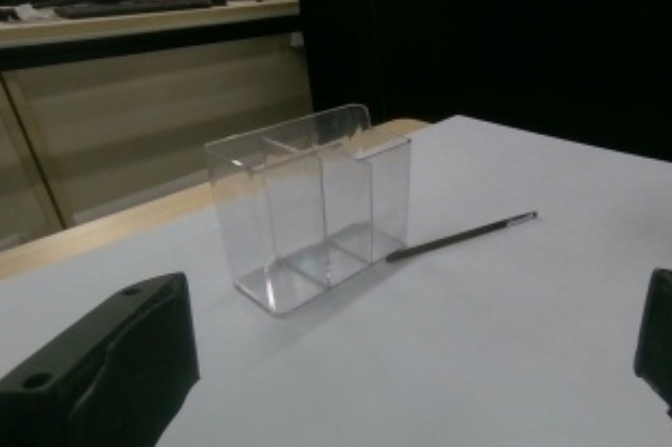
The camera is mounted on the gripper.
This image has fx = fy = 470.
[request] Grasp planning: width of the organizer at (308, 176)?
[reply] Approximately 132 millimetres.
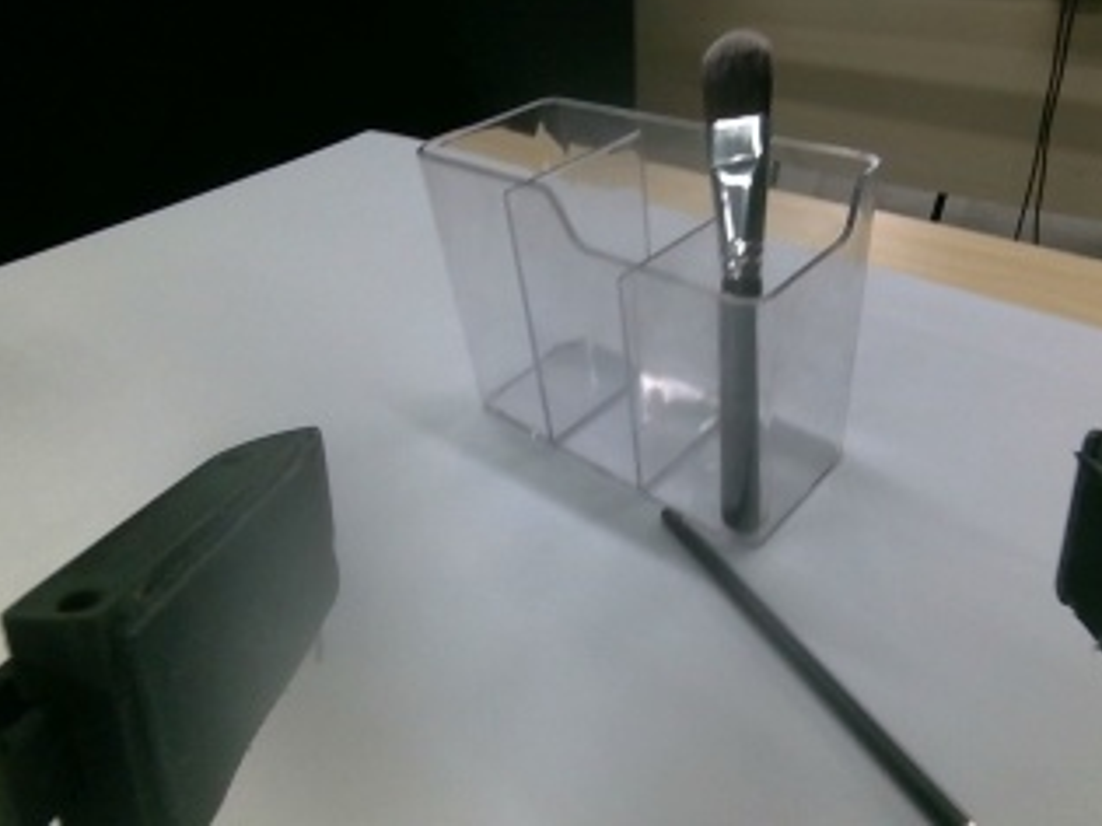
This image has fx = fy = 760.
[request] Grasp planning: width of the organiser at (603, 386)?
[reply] Approximately 132 millimetres.
